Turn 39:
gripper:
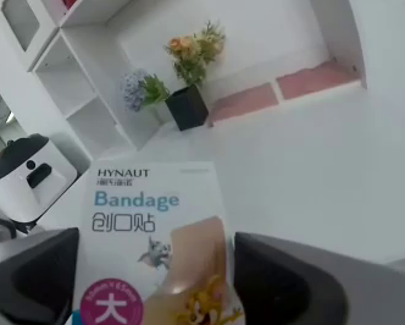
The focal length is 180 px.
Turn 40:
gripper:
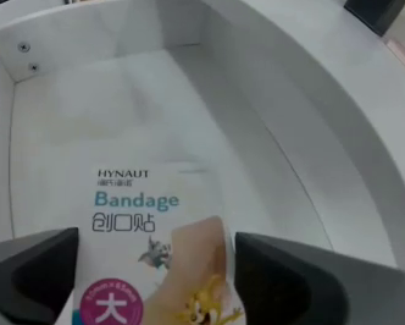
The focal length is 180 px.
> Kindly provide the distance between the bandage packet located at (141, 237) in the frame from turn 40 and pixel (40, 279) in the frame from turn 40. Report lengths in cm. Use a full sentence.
The actual distance between the bandage packet located at (141, 237) in the frame from turn 40 and pixel (40, 279) in the frame from turn 40 is close to 4.9 centimetres.
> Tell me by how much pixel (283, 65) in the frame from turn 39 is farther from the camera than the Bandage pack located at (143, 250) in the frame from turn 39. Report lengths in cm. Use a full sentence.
Along the optical axis, pixel (283, 65) in the frame from turn 39 is offset behind the Bandage pack located at (143, 250) in the frame from turn 39 by 49.3 centimetres.
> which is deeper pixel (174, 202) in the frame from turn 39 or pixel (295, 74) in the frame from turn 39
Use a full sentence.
Of pixel (174, 202) in the frame from turn 39 and pixel (295, 74) in the frame from turn 39, the more remote from the camera is pixel (295, 74) in the frame from turn 39.
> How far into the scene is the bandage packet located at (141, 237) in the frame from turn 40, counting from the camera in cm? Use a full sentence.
Judging by eye, the bandage packet located at (141, 237) in the frame from turn 40 is 8.5 centimetres from the camera.
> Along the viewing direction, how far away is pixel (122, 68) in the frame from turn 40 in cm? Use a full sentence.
The camera's distance to pixel (122, 68) in the frame from turn 40 comes out to 20.3 centimetres.
